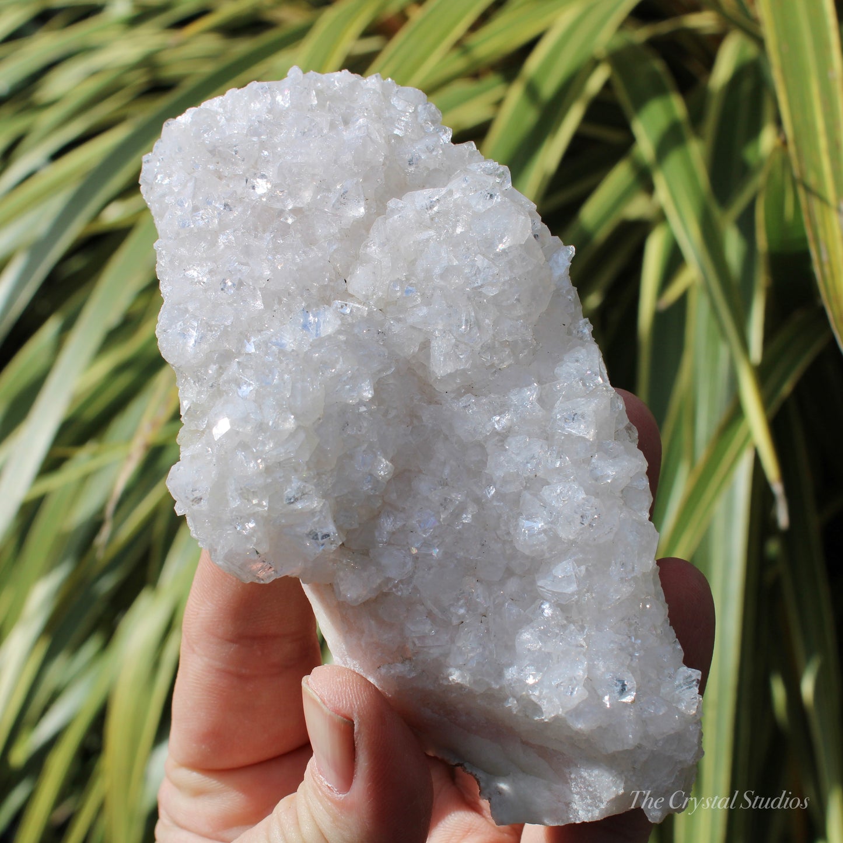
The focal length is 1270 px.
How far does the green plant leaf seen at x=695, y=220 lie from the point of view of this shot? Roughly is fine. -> Its depth is about 34 centimetres.
